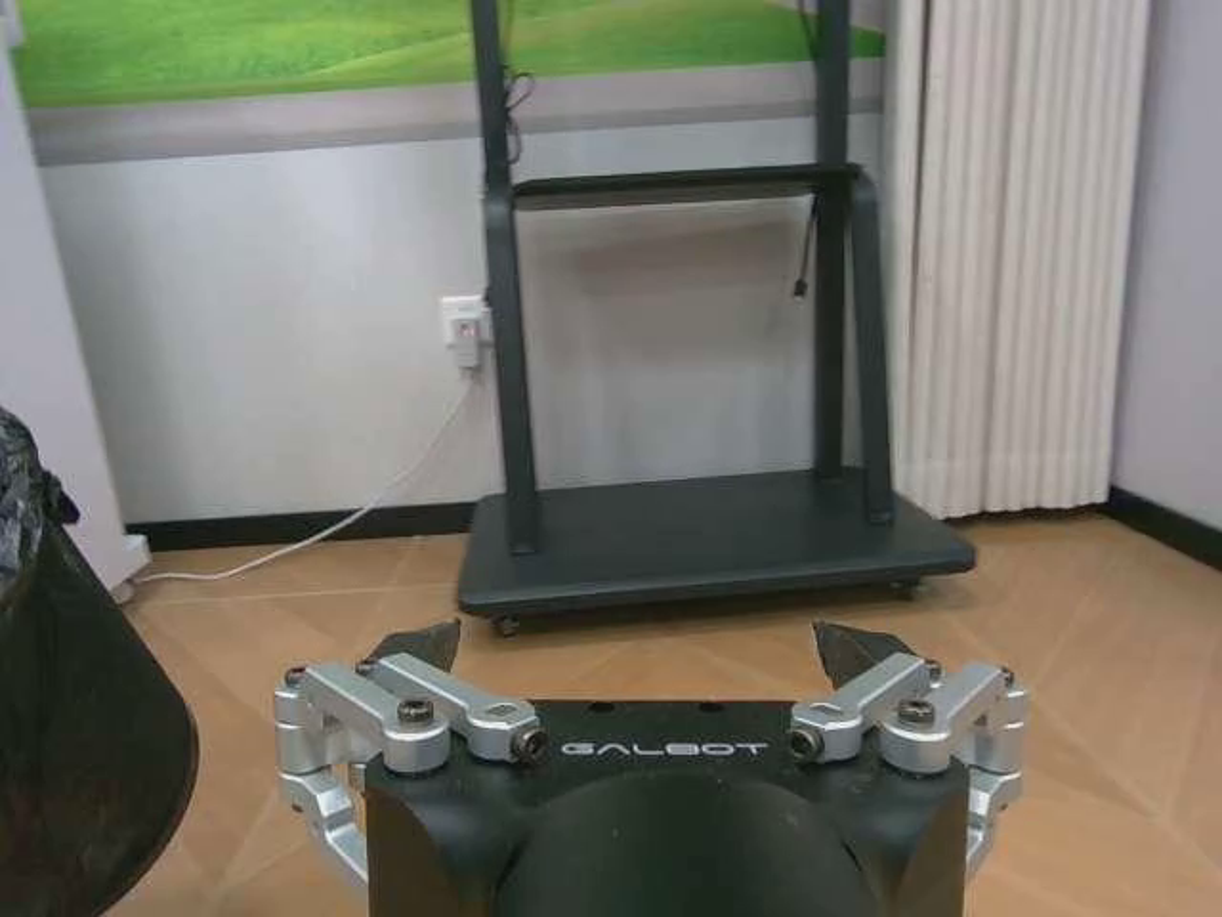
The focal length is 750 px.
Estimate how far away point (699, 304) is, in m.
1.32
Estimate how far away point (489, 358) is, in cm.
132.9
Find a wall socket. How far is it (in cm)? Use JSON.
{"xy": [464, 314], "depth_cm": 129.8}
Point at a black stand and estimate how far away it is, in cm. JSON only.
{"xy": [833, 526], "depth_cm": 110.0}
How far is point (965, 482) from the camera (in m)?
1.25
